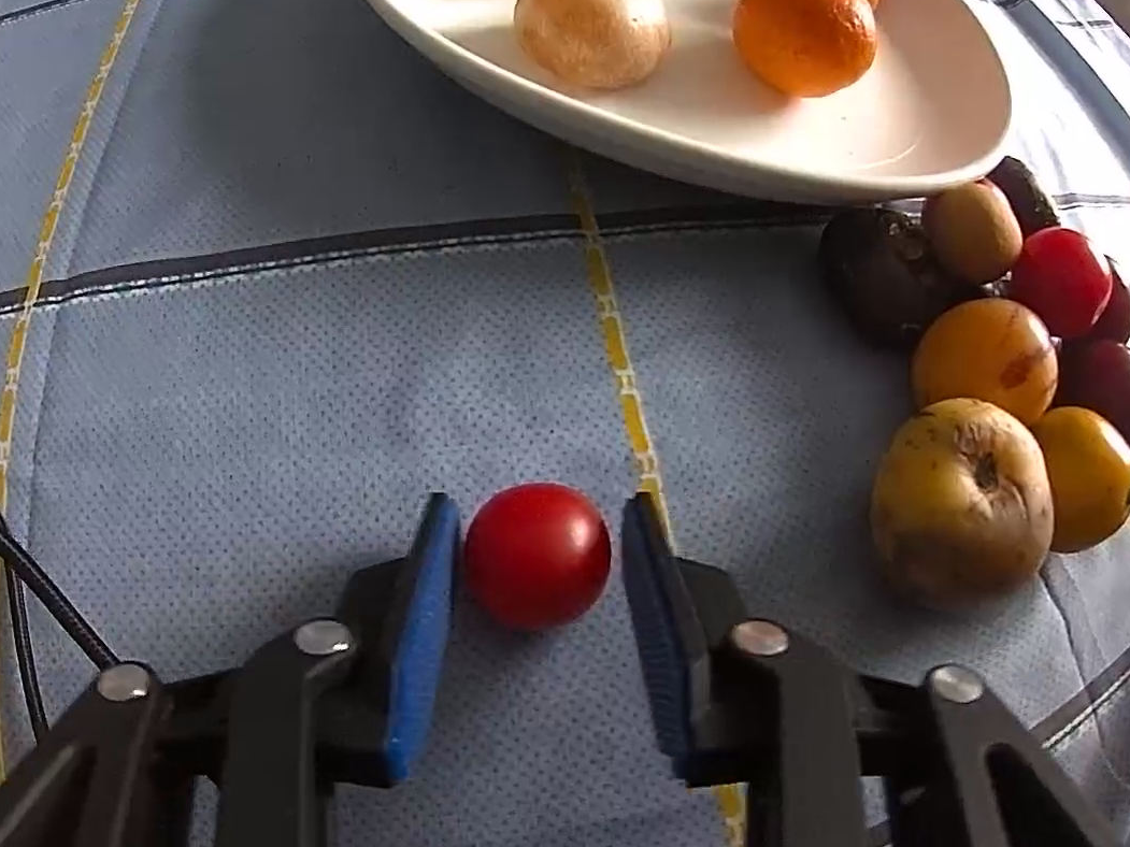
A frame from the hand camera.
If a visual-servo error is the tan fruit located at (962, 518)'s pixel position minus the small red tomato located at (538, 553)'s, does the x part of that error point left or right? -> right
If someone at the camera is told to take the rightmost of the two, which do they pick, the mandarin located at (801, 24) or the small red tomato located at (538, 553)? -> the mandarin
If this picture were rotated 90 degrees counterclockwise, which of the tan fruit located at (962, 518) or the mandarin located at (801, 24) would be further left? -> the mandarin
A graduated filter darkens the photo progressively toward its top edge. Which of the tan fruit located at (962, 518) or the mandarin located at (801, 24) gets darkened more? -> the mandarin
